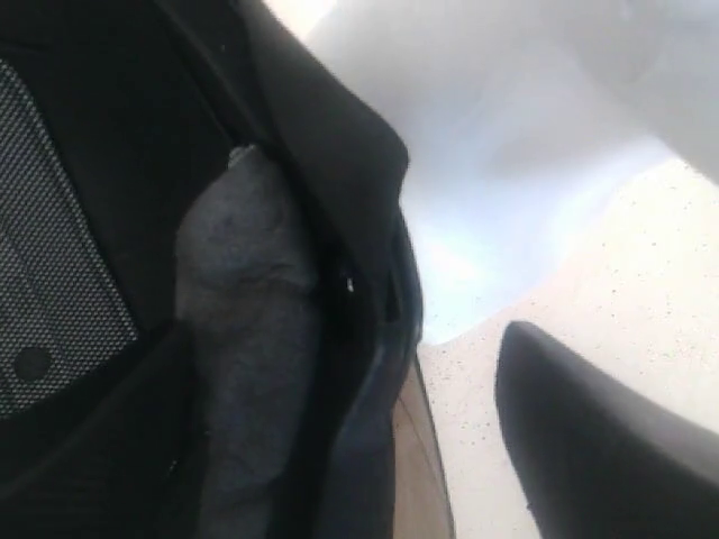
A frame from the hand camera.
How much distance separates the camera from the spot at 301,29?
Roughly 289 millimeters.

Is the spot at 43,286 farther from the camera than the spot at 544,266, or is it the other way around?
The spot at 544,266.

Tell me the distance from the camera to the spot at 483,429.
About 262 millimeters.

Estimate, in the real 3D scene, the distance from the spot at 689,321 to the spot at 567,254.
Looks like 75 millimeters.

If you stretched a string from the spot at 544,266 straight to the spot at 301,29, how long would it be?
Around 175 millimeters, point to point.

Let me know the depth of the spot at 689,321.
Roughly 294 millimeters from the viewpoint.

